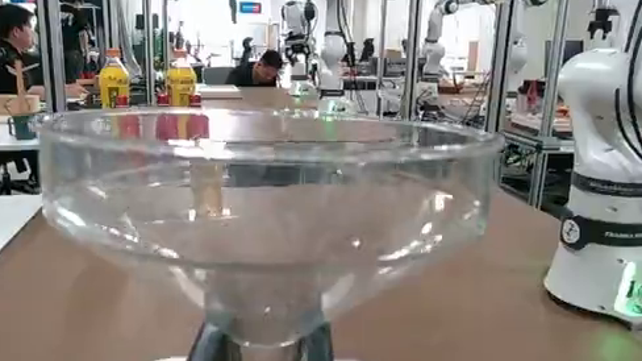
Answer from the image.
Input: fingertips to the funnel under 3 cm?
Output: no
